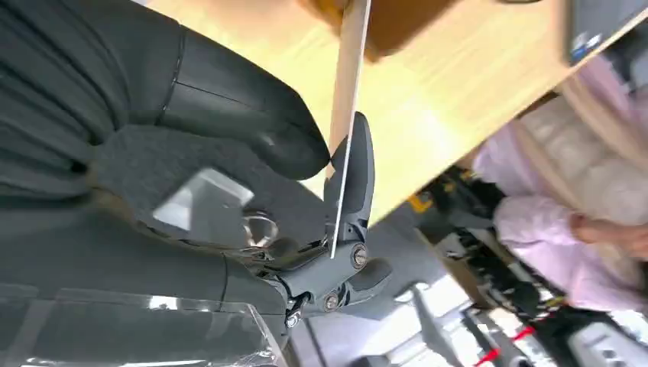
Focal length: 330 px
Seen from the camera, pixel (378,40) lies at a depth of 191 mm.
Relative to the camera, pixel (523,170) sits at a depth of 791 mm.
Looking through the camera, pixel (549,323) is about 1483 mm away.
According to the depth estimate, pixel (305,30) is 298 mm from the camera.
